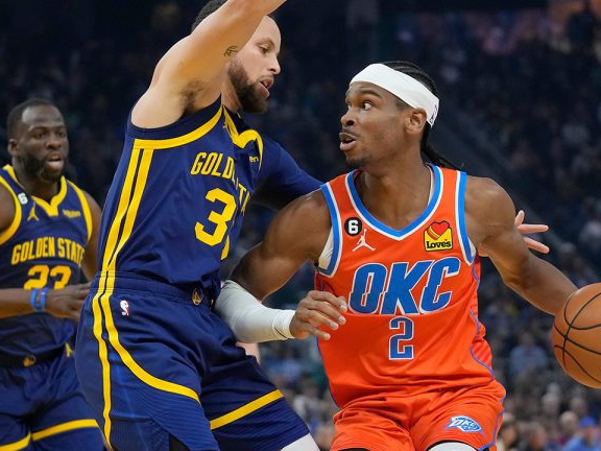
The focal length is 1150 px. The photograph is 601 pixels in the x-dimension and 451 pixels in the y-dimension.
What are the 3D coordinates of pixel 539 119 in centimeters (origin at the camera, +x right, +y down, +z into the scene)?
(439, -194, 2104)

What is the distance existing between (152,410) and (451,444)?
109 cm

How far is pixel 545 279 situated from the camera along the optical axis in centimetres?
478

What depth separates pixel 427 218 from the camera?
4.47 meters

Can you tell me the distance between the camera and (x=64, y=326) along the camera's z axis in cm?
575

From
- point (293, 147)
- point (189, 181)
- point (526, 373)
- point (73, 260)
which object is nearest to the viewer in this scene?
point (189, 181)

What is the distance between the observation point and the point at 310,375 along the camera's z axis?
1251cm

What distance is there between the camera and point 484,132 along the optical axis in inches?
833

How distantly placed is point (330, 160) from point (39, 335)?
1348 centimetres

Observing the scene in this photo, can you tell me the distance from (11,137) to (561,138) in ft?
53.1

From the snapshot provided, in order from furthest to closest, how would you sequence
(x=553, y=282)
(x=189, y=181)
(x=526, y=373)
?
(x=526, y=373), (x=553, y=282), (x=189, y=181)

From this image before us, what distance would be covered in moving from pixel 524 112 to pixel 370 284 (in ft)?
57.4

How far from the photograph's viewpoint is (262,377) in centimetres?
426

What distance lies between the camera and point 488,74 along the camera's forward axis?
2234 centimetres

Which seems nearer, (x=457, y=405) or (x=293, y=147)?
(x=457, y=405)

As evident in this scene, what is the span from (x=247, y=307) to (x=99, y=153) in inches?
525

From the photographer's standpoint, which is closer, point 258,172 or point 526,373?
point 258,172

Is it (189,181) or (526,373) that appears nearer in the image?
(189,181)

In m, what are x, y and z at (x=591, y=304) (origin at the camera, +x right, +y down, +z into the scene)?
(1.15, 0.31, 4.53)

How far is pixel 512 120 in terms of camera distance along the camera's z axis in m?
21.1

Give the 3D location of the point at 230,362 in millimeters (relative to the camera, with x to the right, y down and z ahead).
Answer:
(-254, 495, 4147)

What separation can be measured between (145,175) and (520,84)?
1875 cm

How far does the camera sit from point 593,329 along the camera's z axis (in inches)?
177
